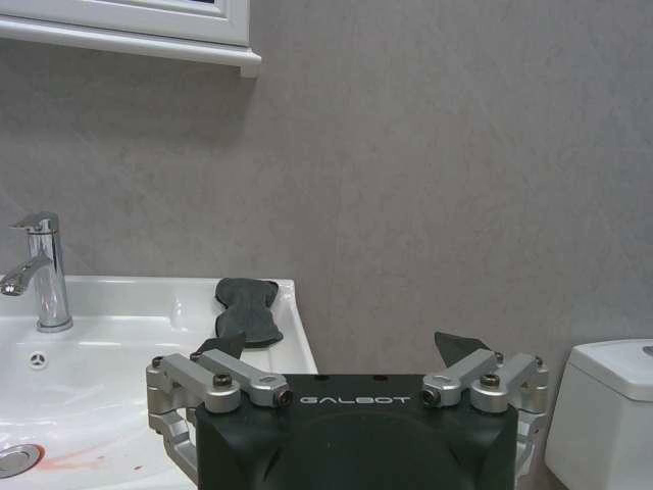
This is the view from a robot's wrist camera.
Of the spot at pixel column 450, row 23 and the spot at pixel column 63, row 50, the camera is farther from the spot at pixel column 450, row 23.
The 3D distance between the tap at column 41, row 270 and the towel at column 245, row 309 comes to 12.5 inches.
From the camera's viewpoint, the closer of the spot at pixel column 98, row 361 and the spot at pixel column 465, row 79 is the spot at pixel column 98, row 361.
The 3D distance between the spot at pixel column 615, row 418 and the spot at pixel column 465, row 79 comes to 29.9 inches.
Between the tap at column 41, row 270 and the spot at pixel column 350, row 159, the object deeper in the scene is the spot at pixel column 350, row 159.
From the viewpoint of this photo, the towel at column 245, row 309 is 26.2 inches away.
Of the spot at pixel column 615, row 418 and the spot at pixel column 87, row 157, the more distant from the viewpoint is the spot at pixel column 615, row 418.
The real-world distance between the spot at pixel column 450, row 23 and the spot at pixel column 98, row 361 is approximately 33.0 inches.
